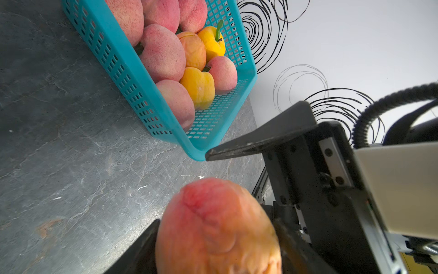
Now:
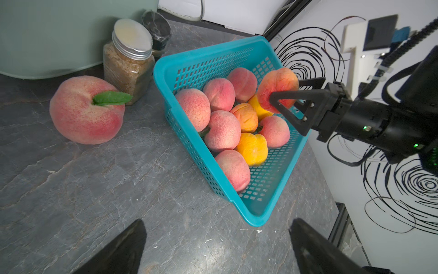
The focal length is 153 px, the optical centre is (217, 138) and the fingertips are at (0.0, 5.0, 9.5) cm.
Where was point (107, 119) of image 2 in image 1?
out of view
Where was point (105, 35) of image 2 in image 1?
out of view
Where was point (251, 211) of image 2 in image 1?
[195, 146]
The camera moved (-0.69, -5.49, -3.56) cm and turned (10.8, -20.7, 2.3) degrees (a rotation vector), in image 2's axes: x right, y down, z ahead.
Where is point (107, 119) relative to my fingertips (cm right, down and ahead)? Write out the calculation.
Match in image 1: out of view, so can't triangulate
Estimated depth ≈ 18.5 cm
Right of the camera = (x − centre x) × depth ÷ focal length = (107 − 217) × 18.5 ÷ 153 = -13.3 cm
Down from the camera = (y − centre y) × depth ÷ focal length = (119 − 138) × 18.5 ÷ 153 = -2.3 cm
Offset = (right, down, depth) − fingertips = (-13.3, -2.3, 18.5) − (0.0, 5.0, 9.5) = (-13.3, -7.3, 9.0) cm
If I closed now, would that point be between the fingertips? no
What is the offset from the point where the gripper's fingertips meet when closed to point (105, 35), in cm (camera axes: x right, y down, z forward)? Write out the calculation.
Match in image 1: out of view, so can't triangulate
Estimated depth ≈ 20.7 cm
Right of the camera ≈ -15.1 cm
Down from the camera ≈ -13.0 cm
Offset = (right, down, depth) − fingertips = (-15.1, -13.0, 20.7) − (0.0, 5.0, 9.5) = (-15.1, -18.0, 11.2) cm
If I closed now, would that point be between the fingertips? no
